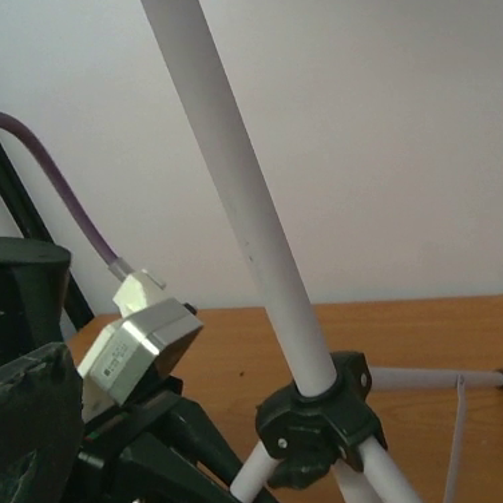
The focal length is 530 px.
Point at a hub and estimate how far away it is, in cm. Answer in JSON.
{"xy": [316, 418], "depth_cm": 22.5}
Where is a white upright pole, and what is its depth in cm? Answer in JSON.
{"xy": [229, 169], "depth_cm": 20.2}
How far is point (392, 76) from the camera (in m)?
0.590
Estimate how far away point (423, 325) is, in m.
0.634
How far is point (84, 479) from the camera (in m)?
0.233
